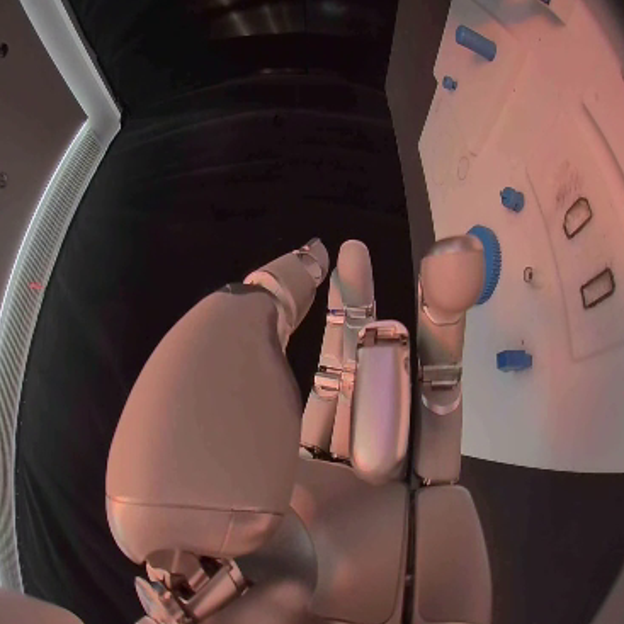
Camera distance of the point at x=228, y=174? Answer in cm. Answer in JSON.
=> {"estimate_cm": 74.2}
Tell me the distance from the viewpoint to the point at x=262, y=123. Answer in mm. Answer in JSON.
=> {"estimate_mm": 823}
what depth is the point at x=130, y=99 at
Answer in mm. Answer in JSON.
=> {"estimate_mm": 962}
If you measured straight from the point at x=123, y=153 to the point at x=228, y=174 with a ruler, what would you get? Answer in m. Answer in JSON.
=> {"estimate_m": 0.809}
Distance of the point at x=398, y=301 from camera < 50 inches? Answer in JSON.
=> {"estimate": true}
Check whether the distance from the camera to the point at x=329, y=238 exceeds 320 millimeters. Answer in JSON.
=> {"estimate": true}
